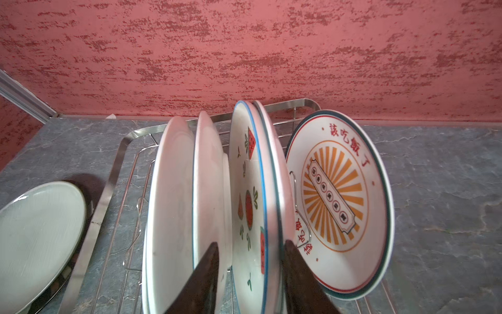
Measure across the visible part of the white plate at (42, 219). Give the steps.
Physical size ≈ 18.4 cm
Edge pixels: (42, 184), (42, 291)
Size in pixels = 291 - 184 = 107 px
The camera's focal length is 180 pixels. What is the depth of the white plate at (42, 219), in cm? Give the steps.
Depth = focal length × physical size / size in pixels = 180 × 18.4 / 107 = 31.0 cm
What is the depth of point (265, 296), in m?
0.091
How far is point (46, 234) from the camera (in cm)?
31.1
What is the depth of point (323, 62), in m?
0.303
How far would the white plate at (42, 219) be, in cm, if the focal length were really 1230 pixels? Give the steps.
Depth = focal length × physical size / size in pixels = 1230 × 18.4 / 107 = 211.5 cm
